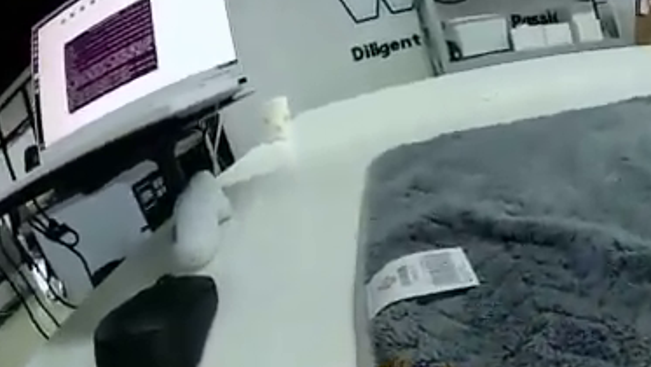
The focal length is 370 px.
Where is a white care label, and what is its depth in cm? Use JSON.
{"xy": [419, 280], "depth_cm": 16.6}
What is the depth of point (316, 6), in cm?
252.1
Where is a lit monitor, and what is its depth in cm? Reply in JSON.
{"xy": [138, 37], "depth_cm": 38.4}
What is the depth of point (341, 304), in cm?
17.8
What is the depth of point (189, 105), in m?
0.211
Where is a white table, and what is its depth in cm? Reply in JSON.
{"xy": [267, 283], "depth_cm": 21.6}
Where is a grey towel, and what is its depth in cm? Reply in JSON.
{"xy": [618, 240], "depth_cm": 14.5}
